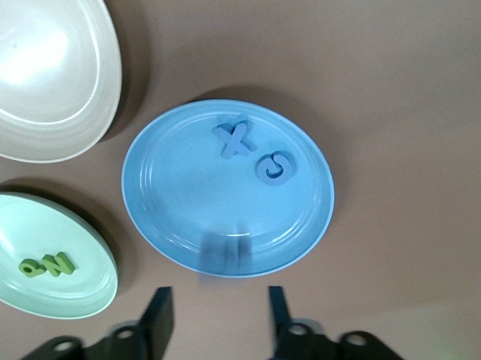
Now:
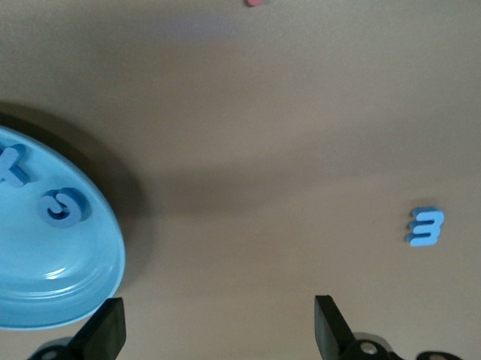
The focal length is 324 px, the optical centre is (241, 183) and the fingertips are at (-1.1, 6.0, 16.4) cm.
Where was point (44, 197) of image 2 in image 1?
[264, 160]
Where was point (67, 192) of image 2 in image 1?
[280, 153]
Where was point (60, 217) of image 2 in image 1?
[276, 176]
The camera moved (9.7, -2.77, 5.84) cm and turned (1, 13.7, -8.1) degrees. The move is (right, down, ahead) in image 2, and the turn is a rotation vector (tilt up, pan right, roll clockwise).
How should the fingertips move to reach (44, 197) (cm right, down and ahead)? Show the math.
Same point in image 1: (264, 160)
Lens distortion: small
Without the rotation = (264, 160) rotated by (-1, -13.7, 8.1) degrees = (189, 163)
Parallax in x = 189 - 44 = 145 px
Pixels from centre = 189 - 241 = -52 px
Depth = (focal length × move right - pixels from centre × move ahead) / parallax = (324 × 9.7 - (-52) × 5.84) / 145 = (3142.8 - (-303.68)) / 145 = 3446.48 / 145 = 23.8 cm
Right of the camera ≈ -14.7 cm
Down from the camera ≈ 1.0 cm
Offset = (right, down, depth) - fingertips = (-14.7, 1.0, 23.8) - (-1.1, 6.0, 16.4) = (-13.6, -5.0, 7.4) cm
Between the fingers? no
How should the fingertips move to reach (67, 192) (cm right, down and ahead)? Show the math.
Same point in image 1: (280, 153)
Lens distortion: small
Without the rotation = (280, 153) rotated by (-1, -13.7, 8.1) degrees = (206, 159)
Parallax in x = 206 - 67 = 139 px
Pixels from centre = 206 - 241 = -35 px
Depth = (focal length × move right - pixels from centre × move ahead) / parallax = (324 × 9.7 - (-35) × 5.84) / 139 = (3142.8 - (-204.4)) / 139 = 3347.2 / 139 = 24.1 cm
Right of the camera = (x - centre x) × depth / focal length = (67 - 241) × 24.1 / 324 = -12.9 cm
Down from the camera = (y - centre y) × depth / focal length = (192 - 183) × 24.1 / 324 = 0.7 cm
Offset = (right, down, depth) - fingertips = (-12.9, 0.7, 24.1) - (-1.1, 6.0, 16.4) = (-11.8, -5.3, 7.7) cm
Between the fingers? no
